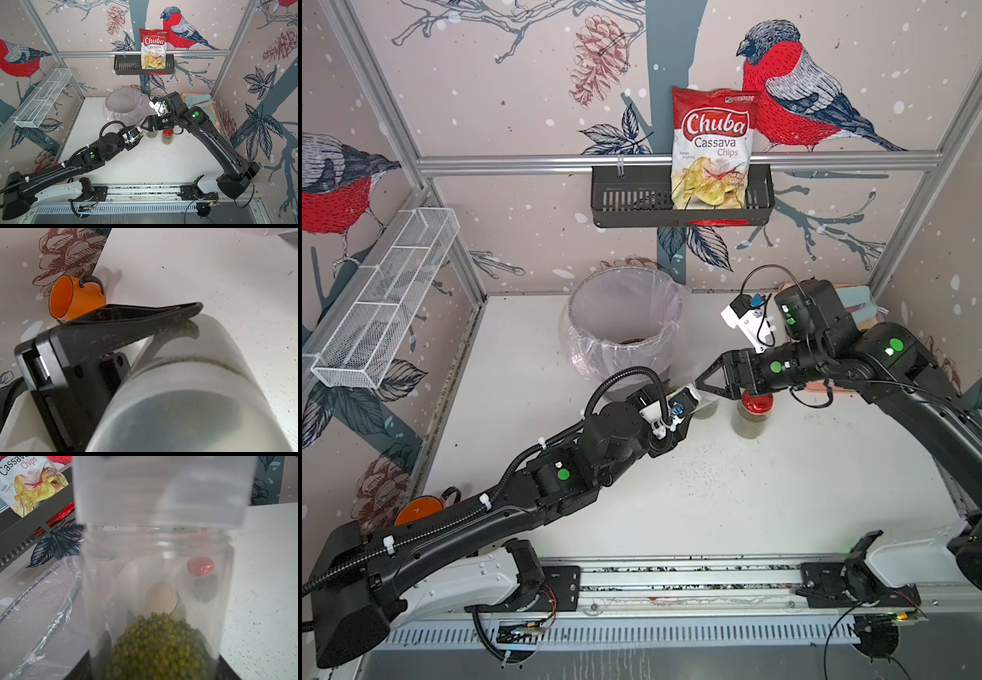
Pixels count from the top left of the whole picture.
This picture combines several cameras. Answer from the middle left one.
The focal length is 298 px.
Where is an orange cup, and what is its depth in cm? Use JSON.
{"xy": [74, 298], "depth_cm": 59.2}
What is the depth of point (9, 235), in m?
0.620
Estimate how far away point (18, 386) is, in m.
0.202
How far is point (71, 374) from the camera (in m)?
0.167
